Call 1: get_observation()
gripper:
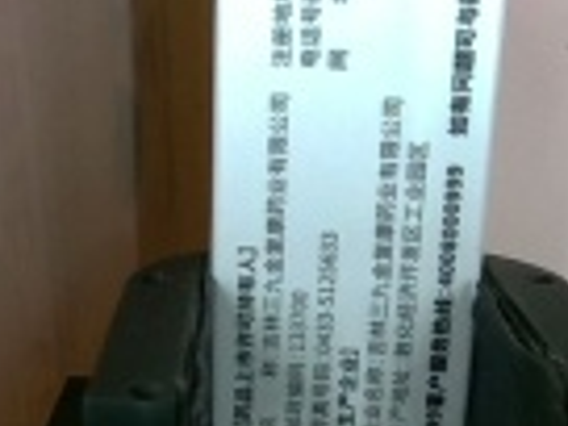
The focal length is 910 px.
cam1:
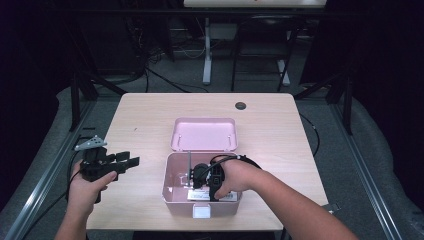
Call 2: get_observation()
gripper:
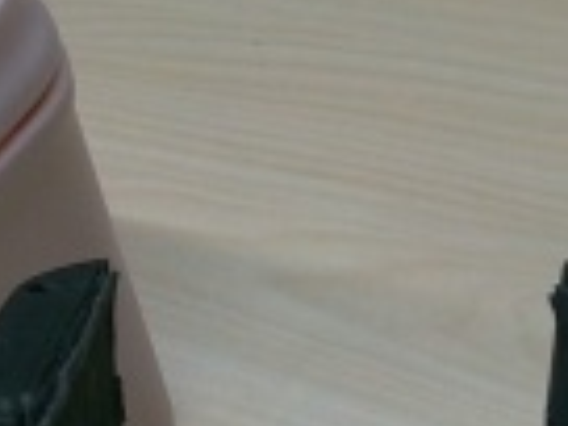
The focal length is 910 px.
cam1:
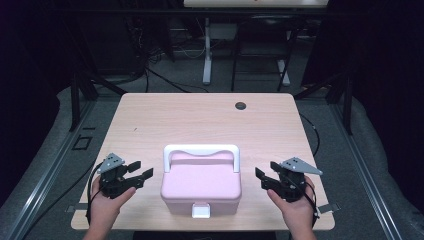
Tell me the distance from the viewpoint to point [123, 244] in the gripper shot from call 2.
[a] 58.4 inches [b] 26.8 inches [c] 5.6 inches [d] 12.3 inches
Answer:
[d] 12.3 inches
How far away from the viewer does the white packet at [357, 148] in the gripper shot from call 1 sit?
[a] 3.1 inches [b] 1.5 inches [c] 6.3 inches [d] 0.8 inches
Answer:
[a] 3.1 inches
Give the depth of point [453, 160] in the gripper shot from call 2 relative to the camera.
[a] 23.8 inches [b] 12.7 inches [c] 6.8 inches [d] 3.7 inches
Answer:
[b] 12.7 inches
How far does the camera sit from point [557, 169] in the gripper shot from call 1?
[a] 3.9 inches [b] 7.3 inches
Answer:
[b] 7.3 inches
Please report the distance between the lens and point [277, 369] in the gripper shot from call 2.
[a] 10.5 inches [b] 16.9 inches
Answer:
[a] 10.5 inches
